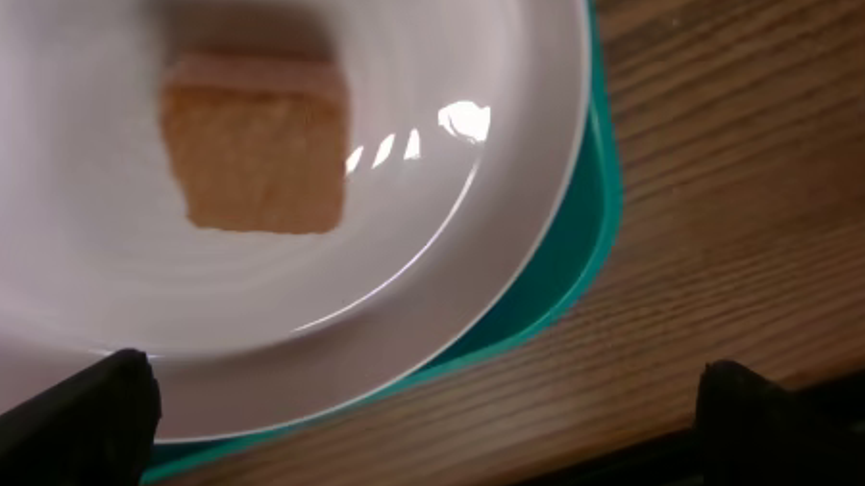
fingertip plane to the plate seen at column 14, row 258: 5.9 cm.
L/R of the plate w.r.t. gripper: Left.
